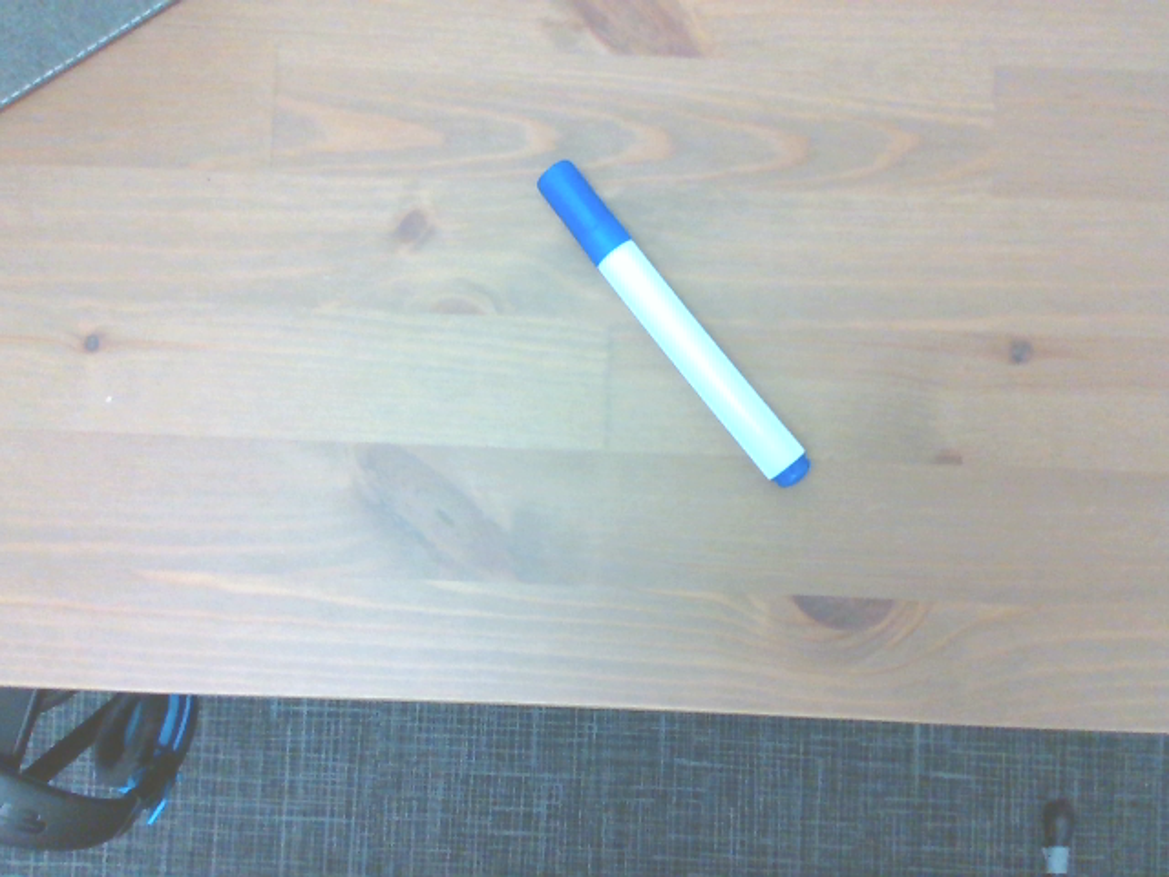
* **length estimate for the marker at column 671, row 324 (cm):** 13.4
* **the marker at column 671, row 324 span across (cm):** 1.5
* **the marker at column 671, row 324 z-depth (cm):** 36.8
